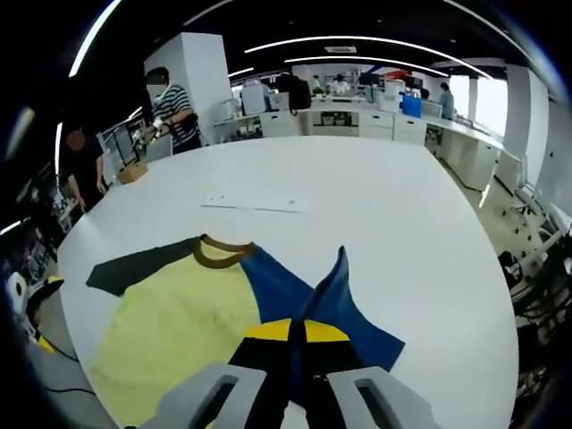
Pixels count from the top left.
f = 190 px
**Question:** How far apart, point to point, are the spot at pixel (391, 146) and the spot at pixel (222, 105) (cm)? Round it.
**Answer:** About 238 centimetres.

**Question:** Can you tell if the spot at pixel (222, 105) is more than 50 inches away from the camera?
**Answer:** Yes.

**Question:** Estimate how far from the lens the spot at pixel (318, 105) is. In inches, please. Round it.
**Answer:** 88 inches, roughly.

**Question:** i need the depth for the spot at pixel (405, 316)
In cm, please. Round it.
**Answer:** The spot at pixel (405, 316) sits about 20 centimetres away.

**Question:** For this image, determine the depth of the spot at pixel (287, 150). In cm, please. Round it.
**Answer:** 70 centimetres or so.

